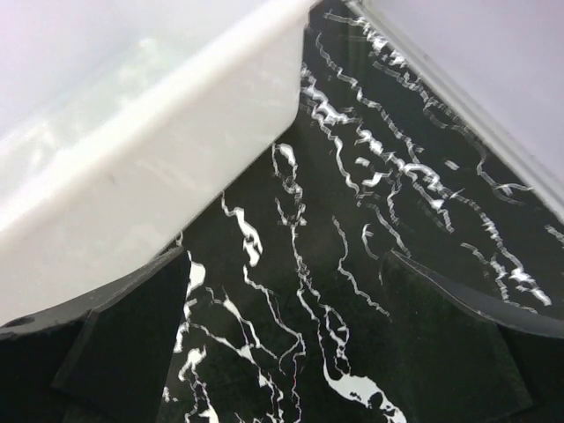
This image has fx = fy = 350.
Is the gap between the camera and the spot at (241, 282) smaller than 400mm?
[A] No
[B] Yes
B
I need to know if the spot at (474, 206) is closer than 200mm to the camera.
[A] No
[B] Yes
A
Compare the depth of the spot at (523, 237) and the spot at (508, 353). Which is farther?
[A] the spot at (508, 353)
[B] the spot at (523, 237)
B
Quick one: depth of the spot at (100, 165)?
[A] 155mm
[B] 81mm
A
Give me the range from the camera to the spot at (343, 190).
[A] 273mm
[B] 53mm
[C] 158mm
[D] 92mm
A
